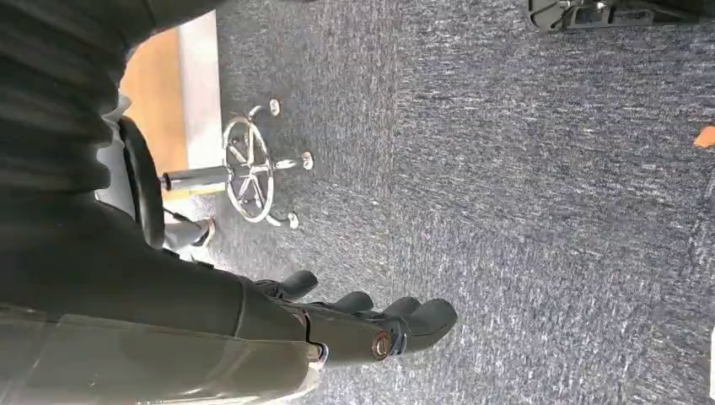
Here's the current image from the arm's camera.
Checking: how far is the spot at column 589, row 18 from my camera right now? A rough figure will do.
47cm

